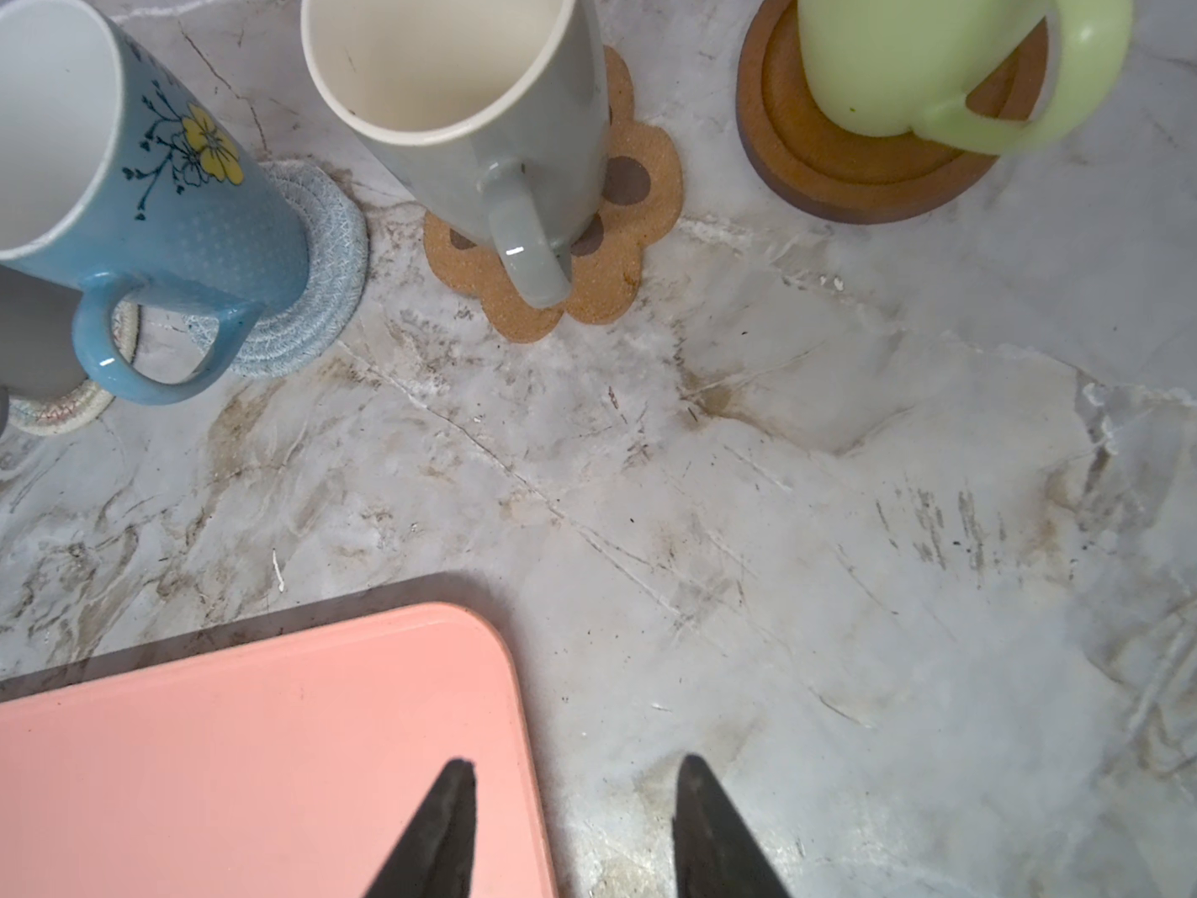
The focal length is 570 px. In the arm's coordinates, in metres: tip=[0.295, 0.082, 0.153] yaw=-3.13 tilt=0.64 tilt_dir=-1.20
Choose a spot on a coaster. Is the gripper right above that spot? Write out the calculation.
Coaster: pixel (640, 208)
Where the gripper would land: (658, 643)
Offset right in the image ≈ -0.002 m
Offset up in the image ≈ 0.169 m
Image right, in the arm's axes = (cos(yaw), sin(yaw)) = (cos(-3.13), sin(-3.13)) = (-1.000, -0.012)
Image up, in the arm's axes = (-sin(yaw), cos(yaw)) = (0.012, -1.000)
Move = offset right × image right + offset up × image up = -0.002 × (-1.000, -0.012) + 0.169 × (0.012, -1.000) = (0.004, -0.169) m
Target = tip + move = (0.295, 0.082) + (0.004, -0.169) = (0.299, -0.087) m
Distance to move = √(0.004² + (-0.169)²) = 0.169 m
Lined up (within 0.02 m)? 0.169 ≥ 0.02, so no
